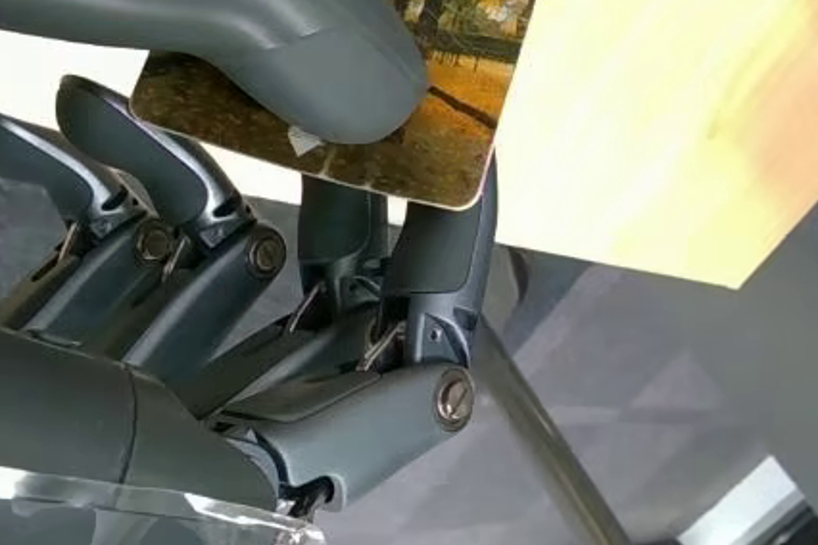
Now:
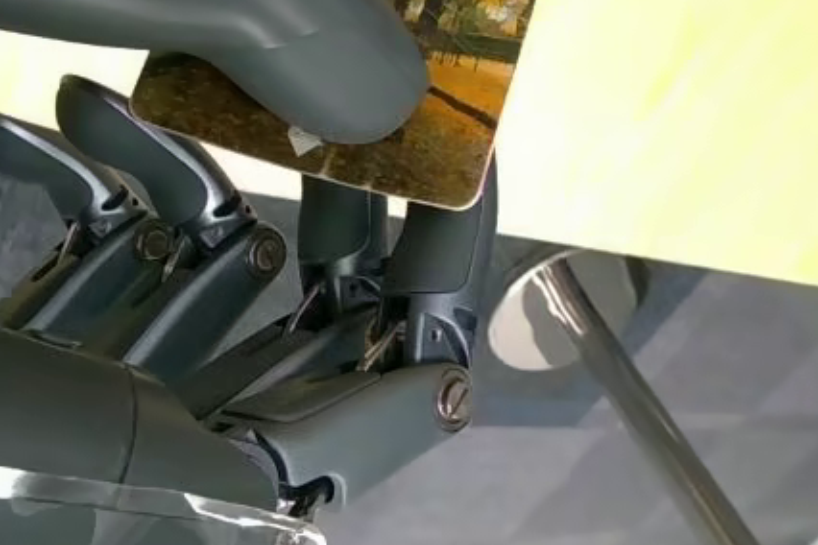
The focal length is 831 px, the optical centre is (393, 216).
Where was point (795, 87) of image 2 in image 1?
[589, 87]
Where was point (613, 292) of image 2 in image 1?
[502, 289]
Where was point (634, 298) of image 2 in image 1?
[517, 295]
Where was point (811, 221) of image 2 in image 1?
[615, 207]
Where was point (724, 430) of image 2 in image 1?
[602, 425]
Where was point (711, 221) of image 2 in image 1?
[524, 204]
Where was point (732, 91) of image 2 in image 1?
[533, 88]
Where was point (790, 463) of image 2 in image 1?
[662, 455]
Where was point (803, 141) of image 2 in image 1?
[601, 135]
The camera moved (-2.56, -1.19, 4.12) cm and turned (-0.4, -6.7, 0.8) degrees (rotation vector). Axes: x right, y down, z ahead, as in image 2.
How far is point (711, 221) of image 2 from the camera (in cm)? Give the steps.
In image 1: (524, 204)
Lens distortion: small
With the camera's turn undone = (524, 204) rotated by (0.4, 6.7, -0.8) degrees = (626, 195)
Parallax in x = 626 - 711 = -85 px
Pixels from centre = 626 - 393 = 233 px
Depth = (focal length · move right - pixels from centre · move ahead) / parallax = (831 · (-2.56) - 233 · 4.12) / (-85) = (-2127.36 - 959.96) / (-85) = -3087.32 / (-85) = 36.3 cm
